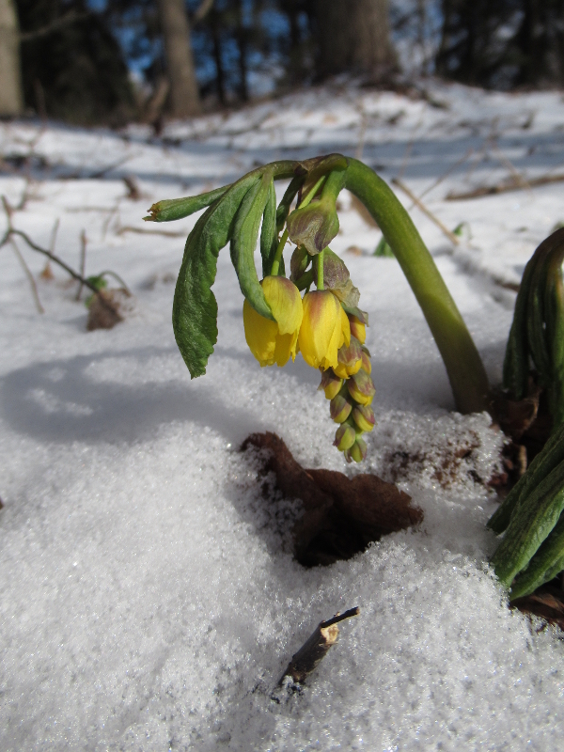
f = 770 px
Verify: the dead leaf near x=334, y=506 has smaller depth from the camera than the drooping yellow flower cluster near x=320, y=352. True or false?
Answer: False.
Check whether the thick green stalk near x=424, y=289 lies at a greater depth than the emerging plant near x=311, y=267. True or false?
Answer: True.
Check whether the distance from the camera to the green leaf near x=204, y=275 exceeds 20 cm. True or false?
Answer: False.
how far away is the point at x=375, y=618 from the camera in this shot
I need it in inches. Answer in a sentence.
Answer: Relative to the camera, the point at x=375, y=618 sits at a depth of 4.9 in.
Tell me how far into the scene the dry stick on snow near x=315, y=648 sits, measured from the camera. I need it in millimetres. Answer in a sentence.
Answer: The dry stick on snow near x=315, y=648 lies at roughly 117 mm from the camera.
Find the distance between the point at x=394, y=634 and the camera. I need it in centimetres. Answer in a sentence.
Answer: Measured from the camera, the point at x=394, y=634 is 12.1 cm away.
